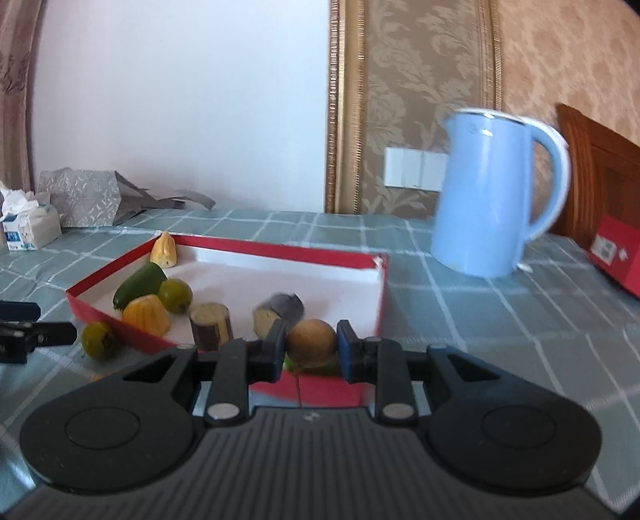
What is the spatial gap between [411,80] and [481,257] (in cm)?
43.5

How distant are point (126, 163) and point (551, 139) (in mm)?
1046

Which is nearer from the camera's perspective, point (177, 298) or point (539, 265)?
point (177, 298)

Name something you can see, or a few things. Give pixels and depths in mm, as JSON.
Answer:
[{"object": "round brown fruit", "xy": [311, 342], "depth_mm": 121}]

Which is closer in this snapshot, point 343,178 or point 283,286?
point 283,286

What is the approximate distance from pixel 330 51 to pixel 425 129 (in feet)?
0.900

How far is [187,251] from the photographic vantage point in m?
0.397

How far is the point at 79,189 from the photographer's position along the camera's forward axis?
50.0 cm

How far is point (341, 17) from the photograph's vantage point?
1.664ft

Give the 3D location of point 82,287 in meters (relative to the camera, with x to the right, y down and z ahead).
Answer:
(-0.262, 0.039, 0.267)

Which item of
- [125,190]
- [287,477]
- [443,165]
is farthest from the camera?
[443,165]

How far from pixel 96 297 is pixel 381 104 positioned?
0.637 meters

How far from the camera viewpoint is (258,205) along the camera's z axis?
79.6cm

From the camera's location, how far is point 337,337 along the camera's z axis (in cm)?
12.4

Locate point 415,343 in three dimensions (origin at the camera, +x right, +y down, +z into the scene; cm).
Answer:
(9.6, 8.2, 25.4)

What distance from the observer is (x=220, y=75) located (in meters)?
0.668

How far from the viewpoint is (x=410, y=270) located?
393 mm

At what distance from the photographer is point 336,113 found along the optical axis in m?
0.596
